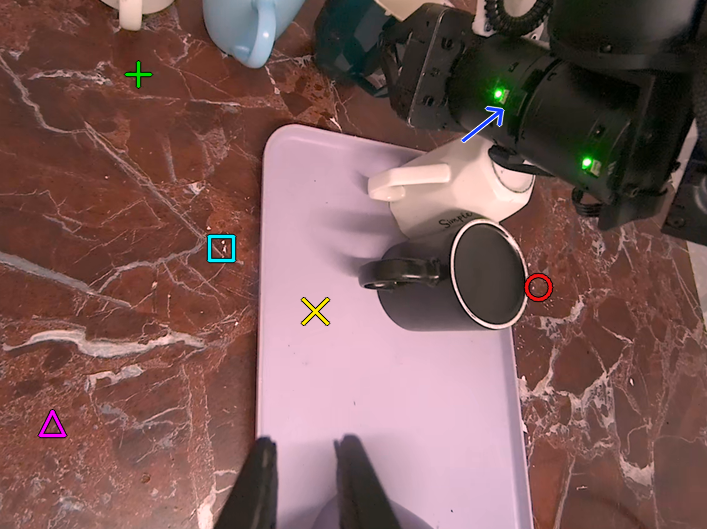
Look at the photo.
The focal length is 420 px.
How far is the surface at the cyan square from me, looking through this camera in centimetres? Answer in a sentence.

The surface at the cyan square sits about 33.2 cm away.

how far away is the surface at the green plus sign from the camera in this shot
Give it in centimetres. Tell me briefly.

Estimated at 31.5 cm.

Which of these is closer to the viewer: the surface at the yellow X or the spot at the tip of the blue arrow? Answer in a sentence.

The spot at the tip of the blue arrow is the nearer one.

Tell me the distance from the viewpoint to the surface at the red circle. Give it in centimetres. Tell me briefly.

51.7 cm or so.

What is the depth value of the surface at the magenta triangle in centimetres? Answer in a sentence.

Its depth is about 26.2 cm.

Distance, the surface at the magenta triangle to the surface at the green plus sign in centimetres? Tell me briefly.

24.7 cm or so.

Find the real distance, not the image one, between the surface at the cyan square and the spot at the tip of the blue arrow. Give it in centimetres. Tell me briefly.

Around 22.2 cm, point to point.

